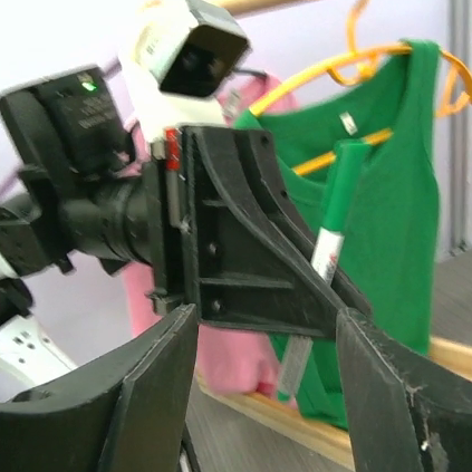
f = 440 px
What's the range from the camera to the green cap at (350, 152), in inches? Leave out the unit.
7.3
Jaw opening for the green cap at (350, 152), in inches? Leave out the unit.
0.5
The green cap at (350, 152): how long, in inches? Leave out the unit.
1.6
